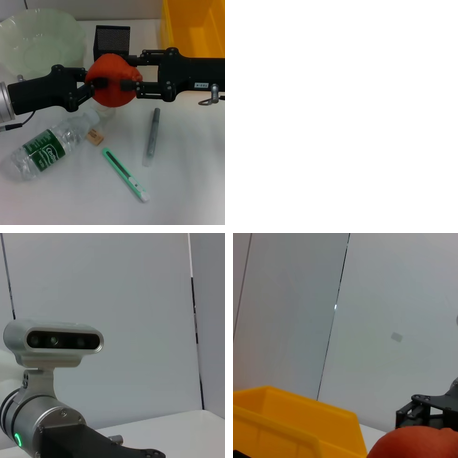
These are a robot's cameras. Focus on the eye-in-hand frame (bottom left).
Find the distance between point (x=147, y=382) and the camera. In inches, please. A rough figure will do. Spell it out.
thirty-four inches

Is point (x=131, y=268) less than 77 inches out from the lens?
yes

In this picture, how far from the camera is point (x=163, y=344) in inches? A rough figure will do. Spell it out.
thirty-four inches

